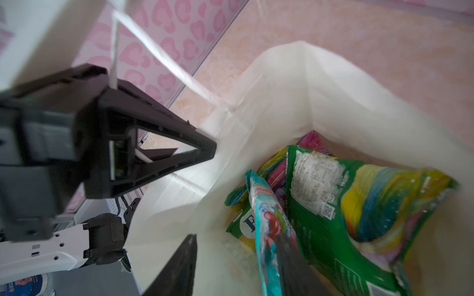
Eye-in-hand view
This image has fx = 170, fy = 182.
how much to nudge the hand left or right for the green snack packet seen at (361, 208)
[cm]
right: 9.5 centimetres
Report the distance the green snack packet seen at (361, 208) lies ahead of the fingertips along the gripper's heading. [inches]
1.1 inches
